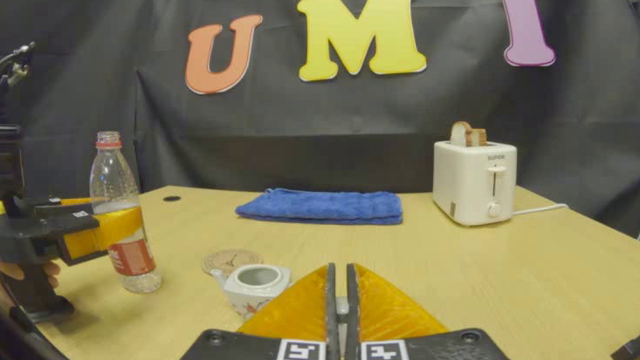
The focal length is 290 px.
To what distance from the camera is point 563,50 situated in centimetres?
43.6

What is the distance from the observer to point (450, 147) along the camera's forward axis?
0.52m

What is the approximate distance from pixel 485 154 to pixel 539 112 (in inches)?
13.00

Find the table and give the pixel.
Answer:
[567, 292]

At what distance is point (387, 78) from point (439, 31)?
211 millimetres

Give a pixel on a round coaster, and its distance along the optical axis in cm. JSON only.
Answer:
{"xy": [230, 261], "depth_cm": 39.9}

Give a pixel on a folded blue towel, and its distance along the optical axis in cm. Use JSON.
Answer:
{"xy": [319, 206], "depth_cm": 61.0}

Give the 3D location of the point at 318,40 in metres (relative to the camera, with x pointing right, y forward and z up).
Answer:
(-0.013, 0.731, 0.463)

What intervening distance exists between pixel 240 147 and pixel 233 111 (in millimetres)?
138

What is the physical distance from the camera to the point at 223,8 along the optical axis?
841 millimetres

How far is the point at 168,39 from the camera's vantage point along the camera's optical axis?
896 millimetres

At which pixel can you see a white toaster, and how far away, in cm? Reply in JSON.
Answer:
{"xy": [474, 180], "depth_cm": 44.1}

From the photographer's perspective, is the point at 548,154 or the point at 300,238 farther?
the point at 548,154

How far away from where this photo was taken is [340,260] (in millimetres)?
411

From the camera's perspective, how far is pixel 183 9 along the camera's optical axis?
901 millimetres

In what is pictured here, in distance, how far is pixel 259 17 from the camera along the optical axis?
792mm

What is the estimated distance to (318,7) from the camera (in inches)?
27.81

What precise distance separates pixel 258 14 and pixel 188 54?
35.3 cm

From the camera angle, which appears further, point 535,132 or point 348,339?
point 535,132

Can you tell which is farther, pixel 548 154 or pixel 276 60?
pixel 276 60

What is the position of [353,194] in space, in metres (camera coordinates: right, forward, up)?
(0.080, 0.676, -0.042)
